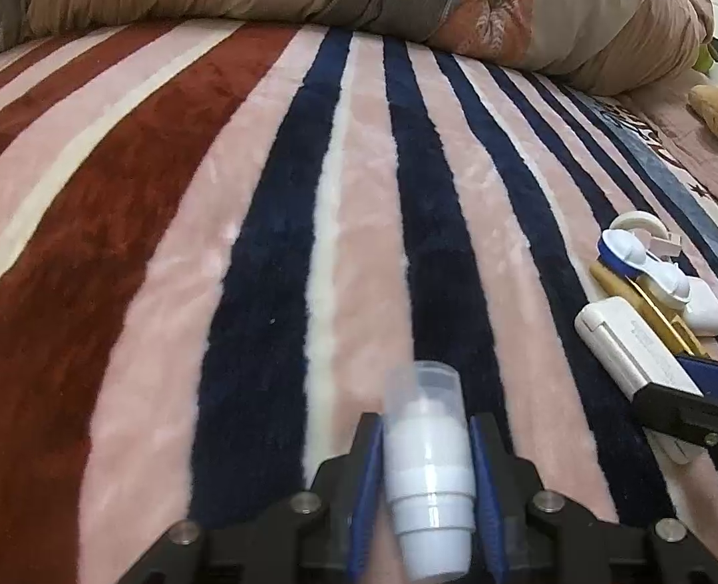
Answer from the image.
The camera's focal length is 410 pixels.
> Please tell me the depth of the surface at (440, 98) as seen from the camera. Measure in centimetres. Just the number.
32.9
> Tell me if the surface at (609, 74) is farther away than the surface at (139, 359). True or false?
True
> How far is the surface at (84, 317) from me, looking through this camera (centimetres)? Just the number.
12.0
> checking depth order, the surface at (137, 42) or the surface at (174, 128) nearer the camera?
surface at (174, 128)
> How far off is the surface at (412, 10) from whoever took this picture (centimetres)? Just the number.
42.6
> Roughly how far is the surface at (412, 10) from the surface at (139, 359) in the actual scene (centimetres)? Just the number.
50.2
